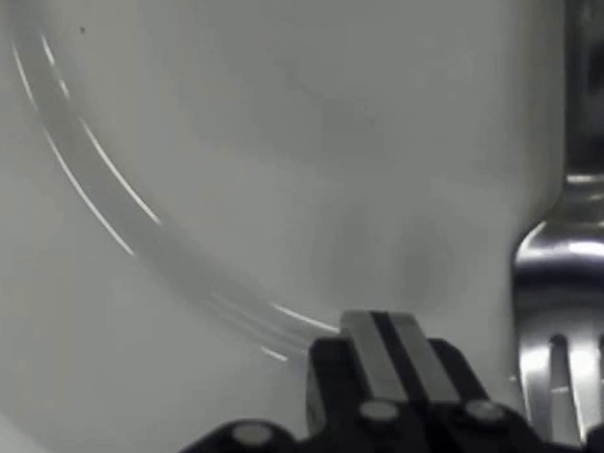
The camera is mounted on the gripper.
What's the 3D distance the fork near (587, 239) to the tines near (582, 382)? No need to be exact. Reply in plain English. That's roughly 3 cm.
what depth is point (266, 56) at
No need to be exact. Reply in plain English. It's roughly 17 cm from the lens.
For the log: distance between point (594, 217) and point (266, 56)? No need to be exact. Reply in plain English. Close to 7 cm.
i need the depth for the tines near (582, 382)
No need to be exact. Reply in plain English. The camera is 18 cm from the tines near (582, 382).
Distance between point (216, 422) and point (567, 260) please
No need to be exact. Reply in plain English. Close to 8 cm.
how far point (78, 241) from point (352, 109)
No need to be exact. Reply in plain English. That's roughly 6 cm.
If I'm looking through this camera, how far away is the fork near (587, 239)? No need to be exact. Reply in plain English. Roughly 18 cm from the viewpoint.
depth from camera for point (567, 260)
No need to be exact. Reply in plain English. Approximately 18 cm.
